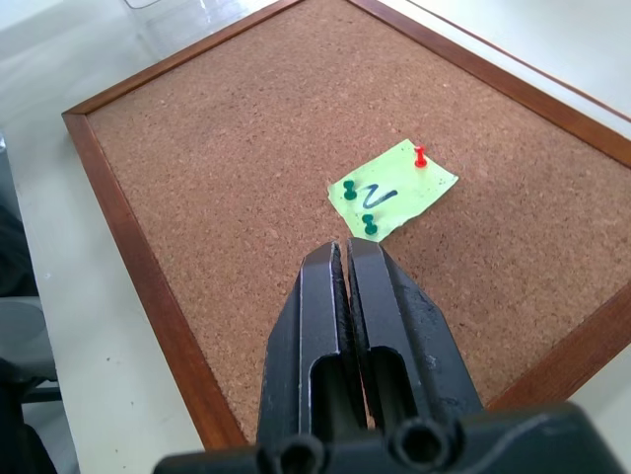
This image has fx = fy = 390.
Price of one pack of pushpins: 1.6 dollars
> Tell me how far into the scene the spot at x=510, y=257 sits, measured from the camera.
222 millimeters
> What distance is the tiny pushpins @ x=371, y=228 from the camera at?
233 millimeters
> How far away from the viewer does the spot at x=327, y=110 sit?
292 millimeters
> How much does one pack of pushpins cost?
1.6 dollars
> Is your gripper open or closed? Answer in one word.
Closed
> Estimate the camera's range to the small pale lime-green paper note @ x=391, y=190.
245 millimeters
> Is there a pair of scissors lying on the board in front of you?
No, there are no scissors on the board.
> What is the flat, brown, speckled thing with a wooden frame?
A cork board
